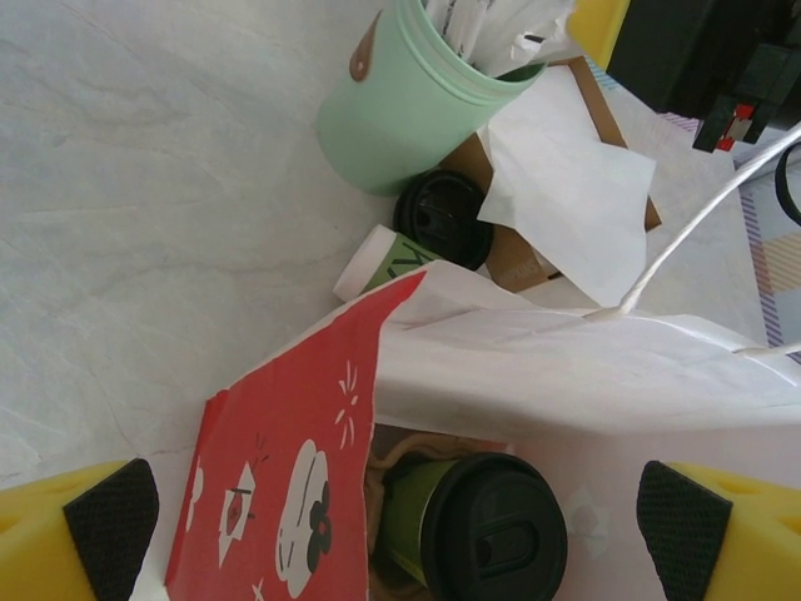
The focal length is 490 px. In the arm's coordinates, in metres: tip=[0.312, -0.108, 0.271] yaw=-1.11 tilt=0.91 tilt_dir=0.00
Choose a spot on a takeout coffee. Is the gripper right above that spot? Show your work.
Takeout coffee: pixel (482, 532)
Spot straight below the gripper: (317, 483)
Offset right in the image ≈ 0.125 m
Offset up in the image ≈ -0.027 m
Image right, in the arm's axes = (cos(yaw), sin(yaw)) = (cos(-1.11), sin(-1.11)) = (0.445, -0.896)
Image up, in the arm's axes = (-sin(yaw), cos(yaw)) = (0.896, 0.445)
Move = offset right × image right + offset up × image up = 0.125 × (0.445, -0.896) + (-0.027) × (0.896, 0.445) = (0.031, -0.124) m
Target = tip + move = (0.312, -0.108) + (0.031, -0.124) = (0.343, -0.232) m
Length of the move = √(0.031² + (-0.124)²) = 0.128 m
Lined up (within 0.02 m)? 0.128 ≥ 0.02, so no
